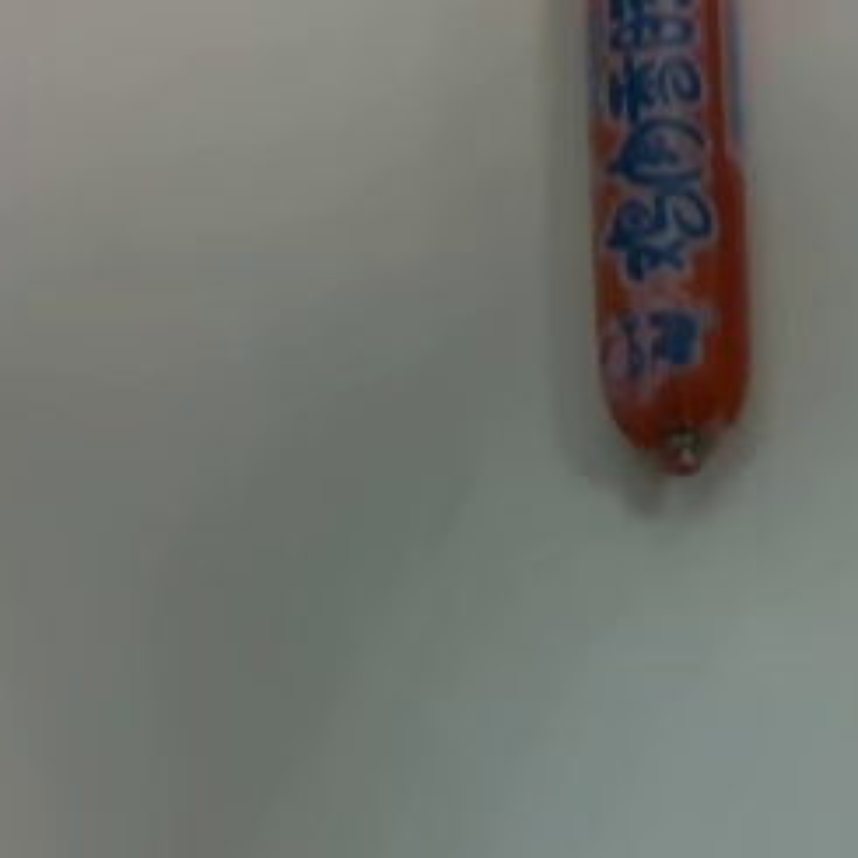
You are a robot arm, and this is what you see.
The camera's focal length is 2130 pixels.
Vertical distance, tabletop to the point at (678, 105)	2.8 centimetres.
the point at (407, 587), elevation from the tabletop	0.0 centimetres.
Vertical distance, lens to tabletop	35.6 centimetres.
